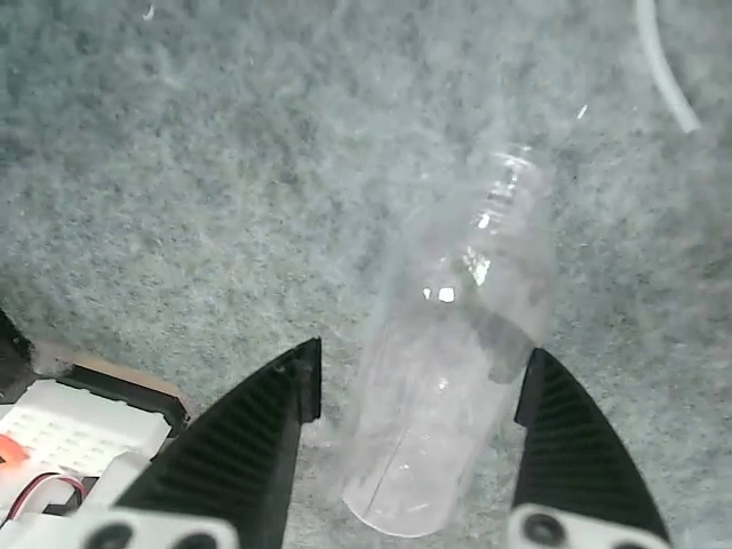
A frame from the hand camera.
Q: closest to cam between the spot at <713, 175> and the spot at <595, 451>?
A: spot at <595, 451>
Q: Give an estimate of the distance between the spot at <389, 196> and the spot at <713, 175>. Use cm. Roughly is fine. Number only.
A: 8
Q: Need the farther of the spot at <102, 349> and the spot at <304, 114> from the camera.
A: spot at <102, 349>
Q: What's the camera depth reading for the spot at <389, 196> in cm? Roughly is fine. Number only.
A: 14
